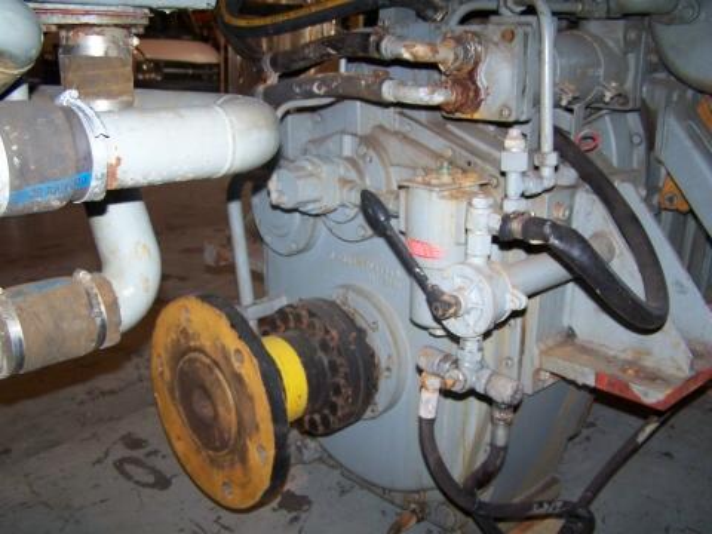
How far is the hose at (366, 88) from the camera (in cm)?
122.1
